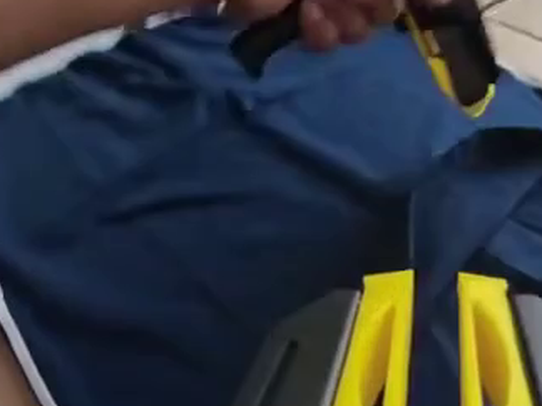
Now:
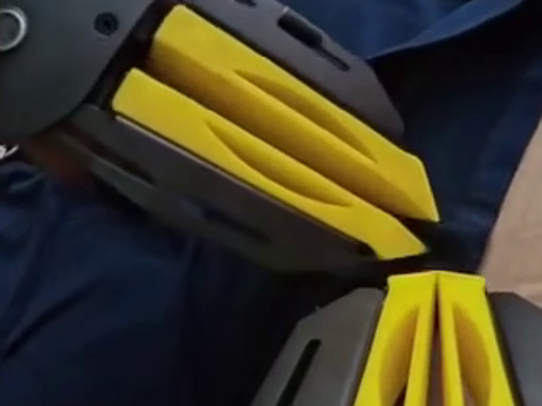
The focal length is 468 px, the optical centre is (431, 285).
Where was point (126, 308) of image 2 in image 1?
[292, 221]
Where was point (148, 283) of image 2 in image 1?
[320, 210]
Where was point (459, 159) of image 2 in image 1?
out of view
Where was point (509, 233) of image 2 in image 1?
out of view
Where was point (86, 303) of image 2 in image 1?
[238, 204]
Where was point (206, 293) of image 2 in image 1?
[385, 235]
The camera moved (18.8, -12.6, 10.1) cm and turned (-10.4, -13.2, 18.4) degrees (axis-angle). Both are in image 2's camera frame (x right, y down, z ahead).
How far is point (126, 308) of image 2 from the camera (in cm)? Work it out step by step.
Match in image 1: (292, 221)
Lens distortion: too large to triangulate
Depth ≈ 32.9 cm
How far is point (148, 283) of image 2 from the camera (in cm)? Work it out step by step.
Match in image 1: (320, 210)
Lens distortion: too large to triangulate
Depth ≈ 33.2 cm
